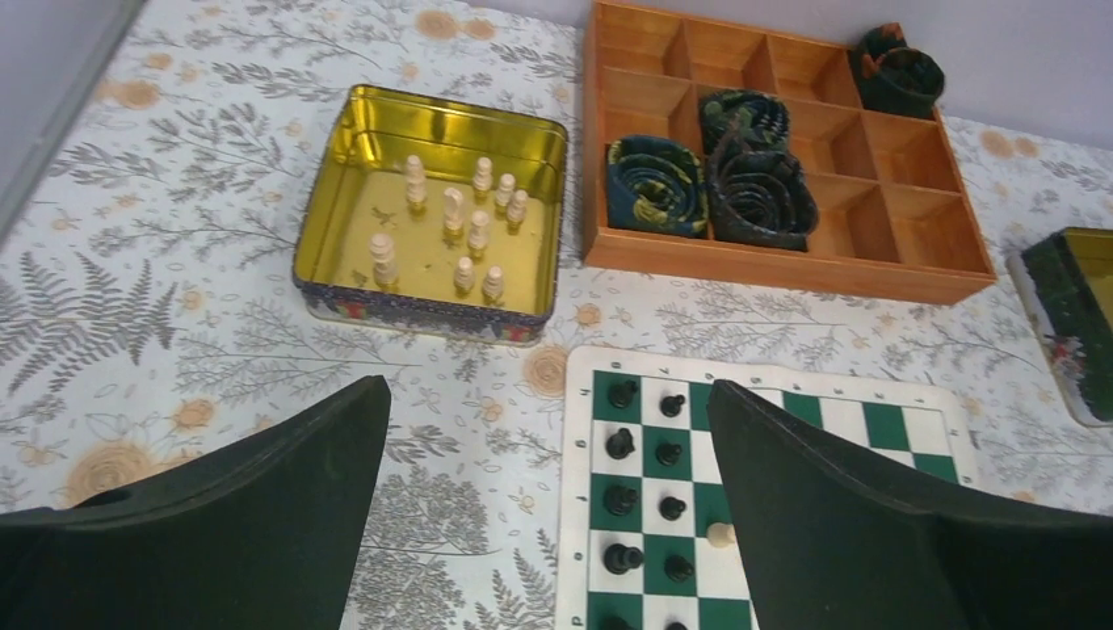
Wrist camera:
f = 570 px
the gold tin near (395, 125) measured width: 0.179m
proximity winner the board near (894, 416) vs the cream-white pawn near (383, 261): The cream-white pawn
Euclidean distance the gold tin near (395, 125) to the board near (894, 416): 0.458m
